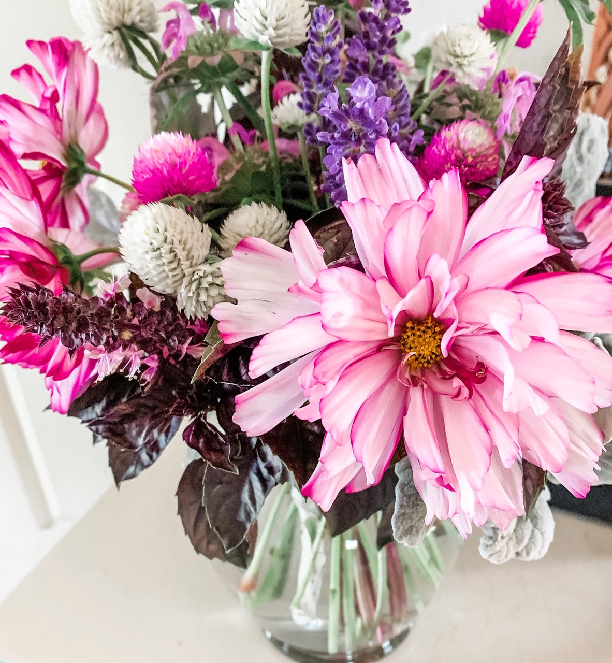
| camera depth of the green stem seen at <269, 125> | 11 inches |
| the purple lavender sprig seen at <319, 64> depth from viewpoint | 10 inches |
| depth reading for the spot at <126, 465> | 12 inches |
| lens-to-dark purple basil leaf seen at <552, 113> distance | 10 inches |
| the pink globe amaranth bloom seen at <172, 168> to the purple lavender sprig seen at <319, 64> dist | 2 inches |
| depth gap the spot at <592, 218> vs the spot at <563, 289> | 2 inches |
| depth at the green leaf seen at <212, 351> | 10 inches |
